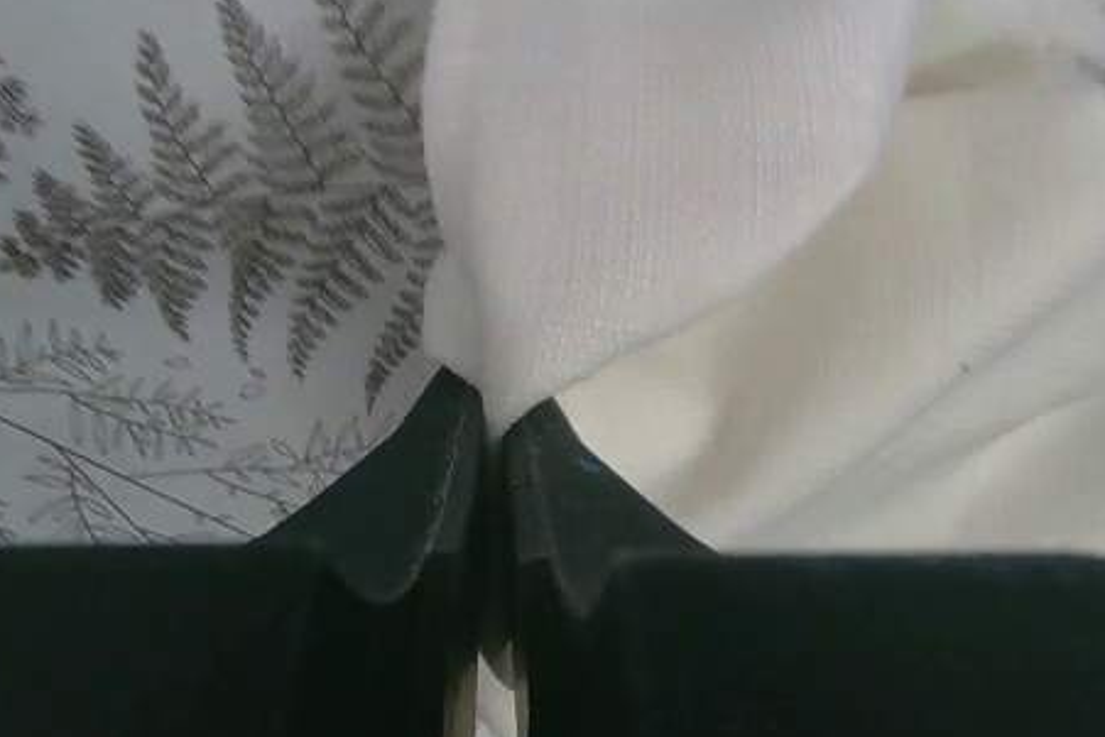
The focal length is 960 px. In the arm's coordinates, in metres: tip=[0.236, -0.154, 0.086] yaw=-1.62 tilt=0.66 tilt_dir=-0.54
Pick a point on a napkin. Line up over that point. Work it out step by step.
Napkin: pixel (797, 199)
Where the gripper would land: (396, 269)
Gap right in the picture ≈ 0.051 m
Gap up in the picture ≈ 0.026 m
Picture right, in the arm's axes = (cos(yaw), sin(yaw)) = (cos(-1.62), sin(-1.62)) = (-0.049, -0.999)
Picture up, in the arm's axes = (-sin(yaw), cos(yaw)) = (0.999, -0.049)
Move = gap right × picture right + gap up × picture up = 0.051 × (-0.049, -0.999) + 0.026 × (0.999, -0.049) = (0.023, -0.052) m
New position = tip + move = (0.236, -0.154) + (0.023, -0.052) = (0.259, -0.206) m
Length of the move = √(0.023² + (-0.052)²) = 0.057 m
Lined up to begin with (within 0.02 m)? 0.057 ≥ 0.02, so no
